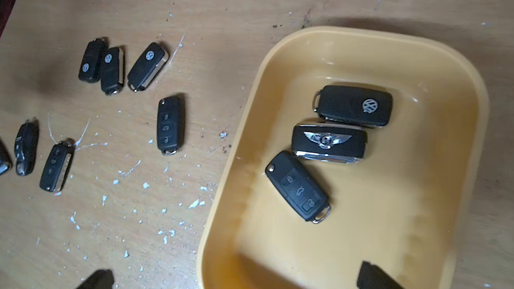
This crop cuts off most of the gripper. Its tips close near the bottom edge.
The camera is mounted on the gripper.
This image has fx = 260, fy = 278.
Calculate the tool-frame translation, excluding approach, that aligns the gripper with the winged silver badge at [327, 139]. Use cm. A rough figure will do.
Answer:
Move the gripper 9 centimetres right and 3 centimetres down.
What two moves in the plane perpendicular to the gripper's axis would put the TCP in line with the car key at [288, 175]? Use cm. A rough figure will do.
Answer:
The sideways and vertical offset from the gripper's axis to the car key at [288, 175] is 5 centimetres right and 6 centimetres down.
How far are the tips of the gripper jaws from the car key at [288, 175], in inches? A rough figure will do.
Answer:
Something like 7 inches.
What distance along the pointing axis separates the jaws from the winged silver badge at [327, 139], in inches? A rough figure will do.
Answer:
6 inches or so.
